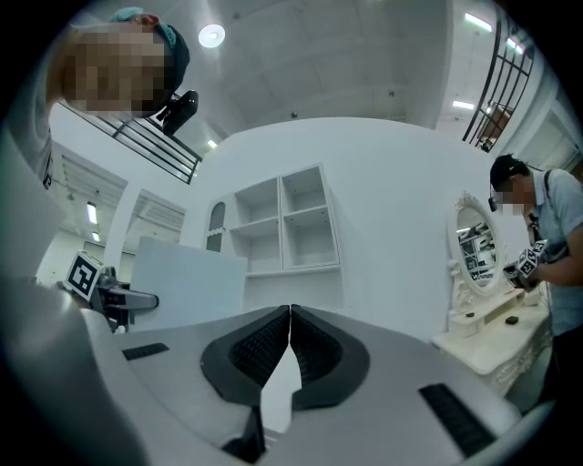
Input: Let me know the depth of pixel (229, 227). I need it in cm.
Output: It's roughly 93.2 centimeters from the lens.
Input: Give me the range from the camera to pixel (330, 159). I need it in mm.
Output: Pixel (330, 159) sits about 1115 millimeters away.
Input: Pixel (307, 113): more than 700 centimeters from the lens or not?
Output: No
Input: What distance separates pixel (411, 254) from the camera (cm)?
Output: The depth is 69.3 centimeters.
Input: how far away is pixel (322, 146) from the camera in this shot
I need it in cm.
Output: Pixel (322, 146) sits about 119.4 centimeters away.
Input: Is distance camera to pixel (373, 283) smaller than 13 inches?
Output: No
